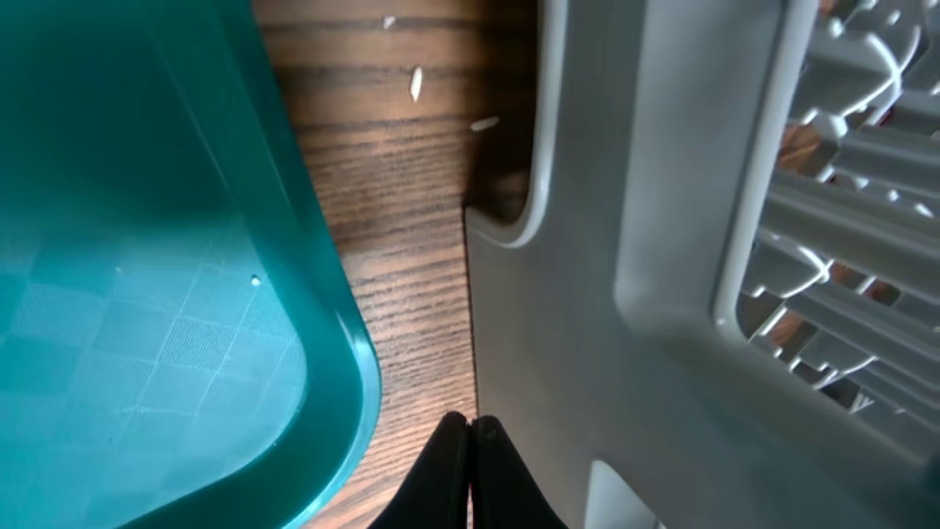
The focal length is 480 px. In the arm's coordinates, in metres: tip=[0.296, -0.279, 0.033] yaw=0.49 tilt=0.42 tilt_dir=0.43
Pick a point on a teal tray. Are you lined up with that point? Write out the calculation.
Teal tray: at (132, 293)
Spot straight below the gripper: (405, 323)
Offset right in the picture ≈ -0.057 m
Offset up in the picture ≈ 0.023 m
Picture right, in the arm's axes = (cos(yaw), sin(yaw)) = (cos(0.49), sin(0.49)) = (0.882, 0.471)
Picture up, in the arm's axes = (-sin(yaw), cos(yaw)) = (-0.471, 0.882)
Move = offset right * picture right + offset up * picture up = -0.057 * (0.882, 0.471) + 0.023 * (-0.471, 0.882) = (-0.061, -0.007) m
Target = tip + move = (0.296, -0.279) + (-0.061, -0.007) = (0.235, -0.286) m
Length of the move = sqrt((-0.061)^2 + (-0.007)^2) = 0.061 m
Lined up (within 0.02 m)? 0.061 >= 0.02, so no
